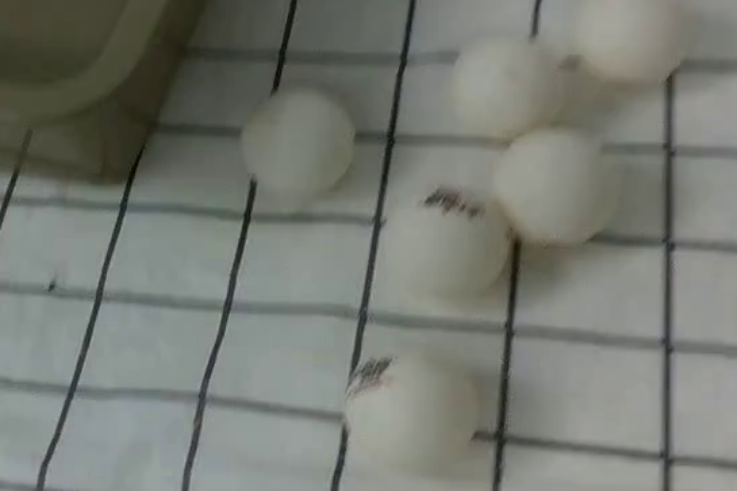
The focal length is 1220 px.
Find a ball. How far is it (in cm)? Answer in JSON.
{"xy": [557, 184], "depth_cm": 39.0}
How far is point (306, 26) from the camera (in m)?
0.491
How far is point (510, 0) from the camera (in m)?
0.478
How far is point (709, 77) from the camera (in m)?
0.440
